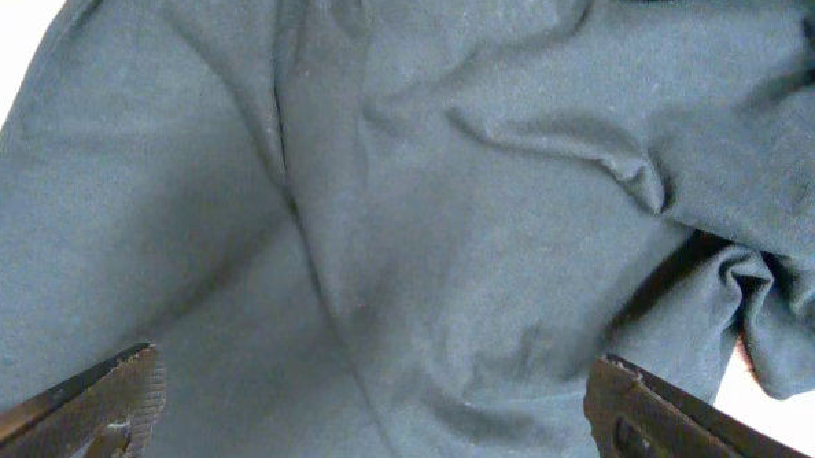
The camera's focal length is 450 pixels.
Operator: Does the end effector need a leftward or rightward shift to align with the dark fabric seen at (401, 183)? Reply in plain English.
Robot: Compared with the jaws, the dark fabric seen at (401, 183) is off to the right.
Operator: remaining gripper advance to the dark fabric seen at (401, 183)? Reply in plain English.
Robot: Ignoring sideways offset, the dark fabric seen at (401, 183) is ahead of the fingertips along the gripper's pointing direction by 15.2 cm.
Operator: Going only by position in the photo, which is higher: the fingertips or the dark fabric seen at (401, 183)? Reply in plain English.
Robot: In the photo, the dark fabric seen at (401, 183) appears higher than the fingertips.
